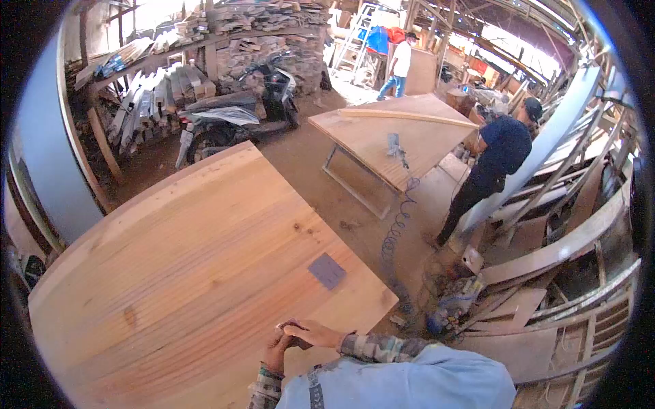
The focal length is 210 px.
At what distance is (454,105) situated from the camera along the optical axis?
122.68 inches

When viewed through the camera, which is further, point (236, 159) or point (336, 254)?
point (236, 159)

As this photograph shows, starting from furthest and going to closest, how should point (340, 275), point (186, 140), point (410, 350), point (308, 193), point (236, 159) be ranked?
point (308, 193)
point (186, 140)
point (236, 159)
point (340, 275)
point (410, 350)

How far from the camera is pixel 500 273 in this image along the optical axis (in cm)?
115.8

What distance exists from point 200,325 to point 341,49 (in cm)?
522.4

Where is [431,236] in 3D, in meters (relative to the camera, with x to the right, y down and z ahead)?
(0.920, 0.271, 1.681)

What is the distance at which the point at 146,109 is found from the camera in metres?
1.50

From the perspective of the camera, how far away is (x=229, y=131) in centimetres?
178.3

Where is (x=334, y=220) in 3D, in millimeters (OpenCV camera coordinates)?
(54, 130, 1776)

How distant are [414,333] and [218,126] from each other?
2.29 metres

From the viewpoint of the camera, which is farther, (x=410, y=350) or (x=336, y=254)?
(x=336, y=254)

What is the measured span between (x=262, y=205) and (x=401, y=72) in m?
3.57

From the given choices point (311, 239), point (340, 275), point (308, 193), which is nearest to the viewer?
point (340, 275)

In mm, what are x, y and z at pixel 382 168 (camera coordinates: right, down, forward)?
(334, -222, 1234)

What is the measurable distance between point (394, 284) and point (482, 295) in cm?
73.5

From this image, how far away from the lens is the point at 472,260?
4.521 feet

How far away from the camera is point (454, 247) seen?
5.539ft

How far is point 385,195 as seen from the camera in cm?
181.8

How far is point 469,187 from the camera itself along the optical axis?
4.756ft

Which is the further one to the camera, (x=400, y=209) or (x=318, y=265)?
(x=400, y=209)

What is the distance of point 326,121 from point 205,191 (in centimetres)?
100.4

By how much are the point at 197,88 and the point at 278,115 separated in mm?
1072

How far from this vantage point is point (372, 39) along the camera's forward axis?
3300 millimetres
